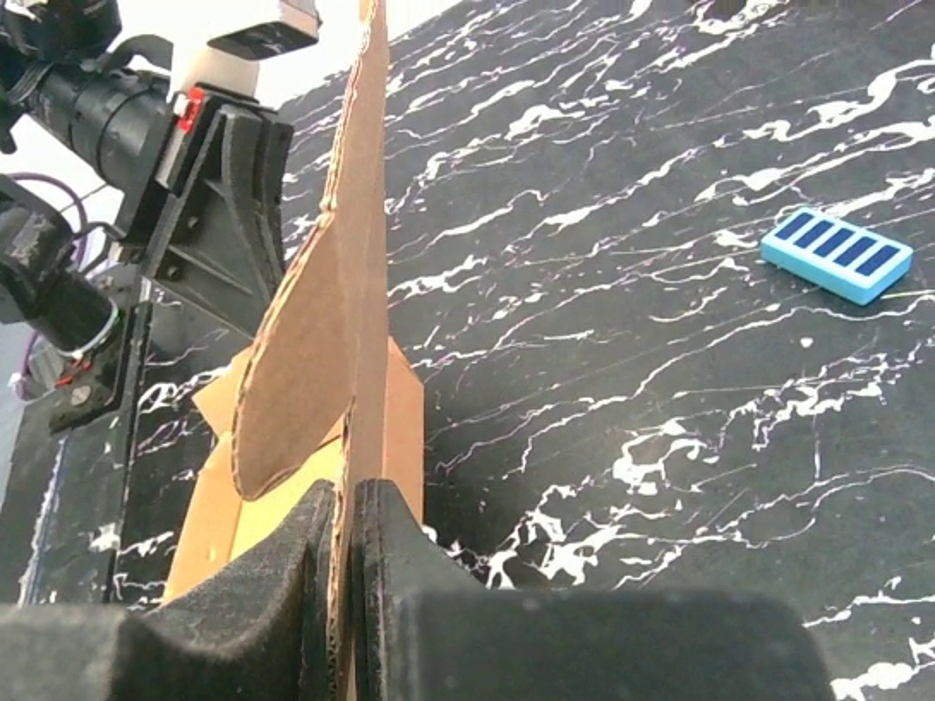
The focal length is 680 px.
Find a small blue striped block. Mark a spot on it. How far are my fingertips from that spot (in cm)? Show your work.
Where the fingertips would meet: pixel (350, 493), depth ≈ 14.9 cm
Small blue striped block: pixel (829, 252), depth ≈ 32.0 cm
Ahead = object depth - fingertip depth = 32.0 - 14.9 = 17.1 cm
Right of the fingertips ≈ 22.0 cm
Down from the fingertips ≈ -9.6 cm
Distance = sqrt(ahead^2 + right^2 + down^2) = sqrt(17.1^2 + 22.0^2 + (-9.6)^2) = 29.5 cm
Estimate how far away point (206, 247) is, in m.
0.351
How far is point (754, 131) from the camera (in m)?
0.405
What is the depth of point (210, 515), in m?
0.351
